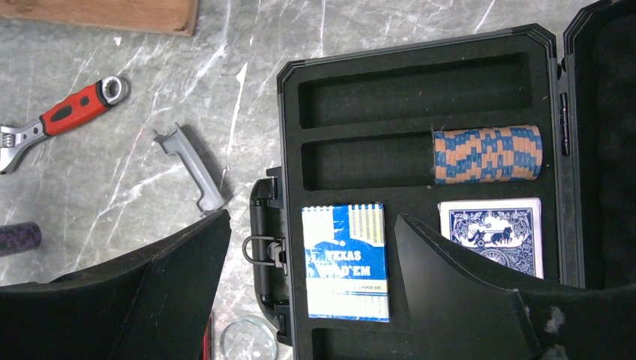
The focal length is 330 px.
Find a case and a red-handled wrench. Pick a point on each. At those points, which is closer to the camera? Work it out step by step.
Case: at (365, 101), depth ≈ 28.0 cm
Red-handled wrench: at (85, 105), depth ≈ 38.8 cm
Comparison: 28.0 < 38.8
Closer to the camera: case
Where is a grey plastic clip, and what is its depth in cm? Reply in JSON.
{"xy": [175, 144], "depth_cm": 36.4}
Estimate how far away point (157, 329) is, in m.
0.086
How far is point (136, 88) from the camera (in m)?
0.384
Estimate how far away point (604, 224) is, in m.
0.216
